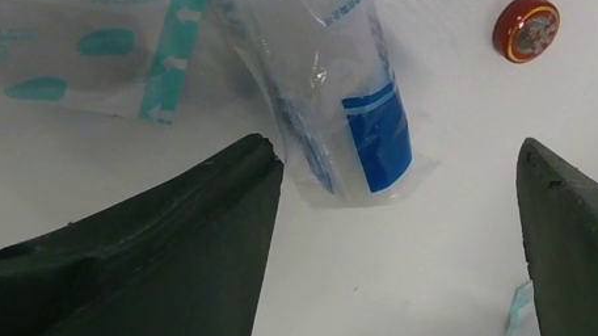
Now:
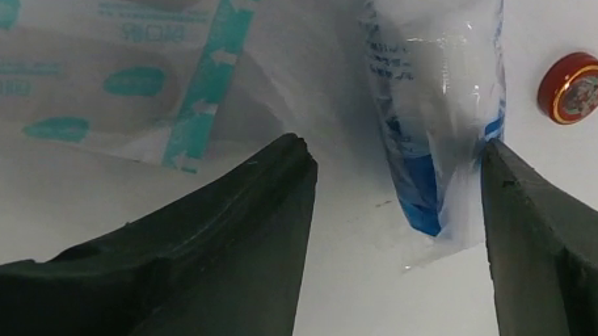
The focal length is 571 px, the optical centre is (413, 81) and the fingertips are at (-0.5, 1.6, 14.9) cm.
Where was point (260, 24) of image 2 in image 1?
out of view
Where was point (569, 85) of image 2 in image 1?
[522, 26]
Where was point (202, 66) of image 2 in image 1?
[169, 24]
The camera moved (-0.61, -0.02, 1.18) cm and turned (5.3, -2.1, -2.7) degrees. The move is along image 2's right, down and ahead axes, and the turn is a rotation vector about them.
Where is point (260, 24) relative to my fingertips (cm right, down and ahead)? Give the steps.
Same point in image 1: out of view, so can't triangulate
Depth ≈ 13.4 cm
Right of the camera = (x − centre x) × depth / focal length = (260 − 413) × 13.4 / 571 = -3.6 cm
Down from the camera = (y − centre y) × depth / focal length = (24 − 81) × 13.4 / 571 = -1.3 cm
Offset = (right, down, depth) − fingertips = (-3.6, -1.3, 13.4) − (-0.5, 1.6, 14.9) = (-3.1, -2.9, -1.5) cm
Would closing now pinch that exact spot? no
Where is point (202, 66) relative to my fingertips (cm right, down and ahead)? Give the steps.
Same point in image 1: (169, 24)
Lens distortion: small
Without the rotation = (169, 24) rotated by (-5.3, 2.1, 2.7) degrees = (196, 67)
Disparity in x = 196 − 202 = -6 px, too small to triangulate
Depth ≈ 13.3 cm
Right of the camera = (x − centre x) × depth / focal length = (202 − 413) × 13.3 / 571 = -4.9 cm
Down from the camera = (y − centre y) × depth / focal length = (66 − 81) × 13.3 / 571 = -0.3 cm
Offset = (right, down, depth) − fingertips = (-4.9, -0.3, 13.3) − (-0.5, 1.6, 14.9) = (-4.4, -1.9, -1.6) cm
Would closing now pinch that exact spot? no
